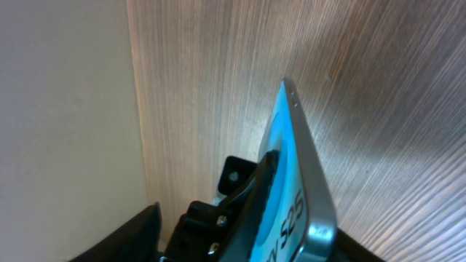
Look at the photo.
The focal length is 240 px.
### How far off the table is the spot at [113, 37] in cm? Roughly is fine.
About 3 centimetres.

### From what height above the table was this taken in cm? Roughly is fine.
About 28 centimetres.

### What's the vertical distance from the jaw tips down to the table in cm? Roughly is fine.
About 23 centimetres.

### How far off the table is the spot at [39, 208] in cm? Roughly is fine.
About 25 centimetres.

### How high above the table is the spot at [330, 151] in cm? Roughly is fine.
About 0 centimetres.

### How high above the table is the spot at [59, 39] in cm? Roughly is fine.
About 12 centimetres.

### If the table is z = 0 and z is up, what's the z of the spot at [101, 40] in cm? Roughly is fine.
About 6 centimetres.

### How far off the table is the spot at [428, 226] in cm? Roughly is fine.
About 0 centimetres.

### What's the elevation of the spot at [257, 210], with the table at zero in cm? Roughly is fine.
About 21 centimetres.

